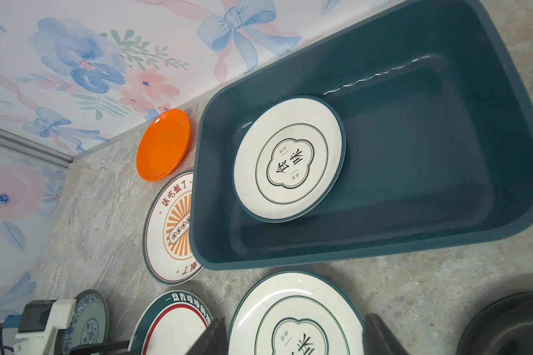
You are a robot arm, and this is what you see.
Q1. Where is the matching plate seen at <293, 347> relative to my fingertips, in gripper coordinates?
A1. 0.002m left, then 0.182m down, then 0.111m forward

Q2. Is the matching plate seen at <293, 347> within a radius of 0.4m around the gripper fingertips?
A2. Yes

